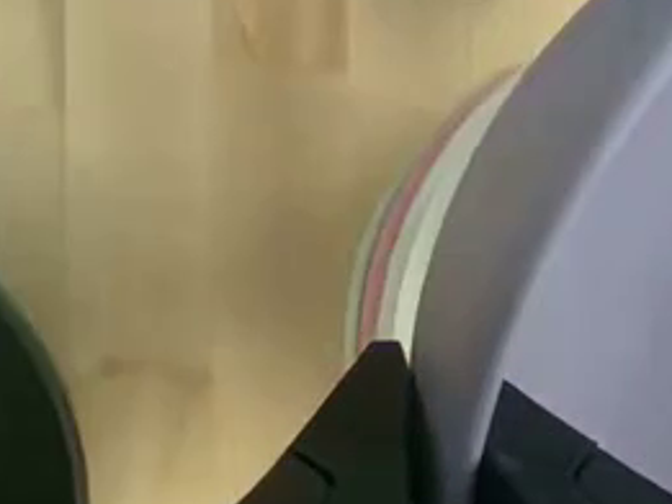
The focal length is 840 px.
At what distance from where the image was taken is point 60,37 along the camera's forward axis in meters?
0.25

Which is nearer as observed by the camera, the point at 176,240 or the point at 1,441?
the point at 1,441

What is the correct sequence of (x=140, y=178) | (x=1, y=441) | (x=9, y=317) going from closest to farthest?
(x=9, y=317)
(x=1, y=441)
(x=140, y=178)

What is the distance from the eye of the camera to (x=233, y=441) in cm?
26.5

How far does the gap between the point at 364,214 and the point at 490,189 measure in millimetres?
180

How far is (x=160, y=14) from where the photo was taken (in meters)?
0.26

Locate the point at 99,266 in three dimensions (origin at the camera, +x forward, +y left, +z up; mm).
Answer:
(255, 71, -4)

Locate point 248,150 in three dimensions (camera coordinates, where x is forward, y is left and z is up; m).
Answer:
(0.263, 0.027, 0.032)

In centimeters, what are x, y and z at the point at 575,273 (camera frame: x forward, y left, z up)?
(11.1, -3.2, -0.3)

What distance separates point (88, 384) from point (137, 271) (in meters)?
0.04

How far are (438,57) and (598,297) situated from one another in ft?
0.58

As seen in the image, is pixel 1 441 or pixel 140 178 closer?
pixel 1 441

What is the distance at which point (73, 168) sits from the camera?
0.829ft

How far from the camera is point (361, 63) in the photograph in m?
0.27

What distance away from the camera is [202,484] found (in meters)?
0.26

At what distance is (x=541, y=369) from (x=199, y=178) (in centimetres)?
16.8

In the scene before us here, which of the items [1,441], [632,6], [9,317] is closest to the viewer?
[632,6]

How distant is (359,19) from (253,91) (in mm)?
42

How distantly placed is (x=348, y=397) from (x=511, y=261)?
22 mm

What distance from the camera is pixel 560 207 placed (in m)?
0.07

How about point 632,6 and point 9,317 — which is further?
point 9,317

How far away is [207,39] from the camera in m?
0.26

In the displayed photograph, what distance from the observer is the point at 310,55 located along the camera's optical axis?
26.7cm
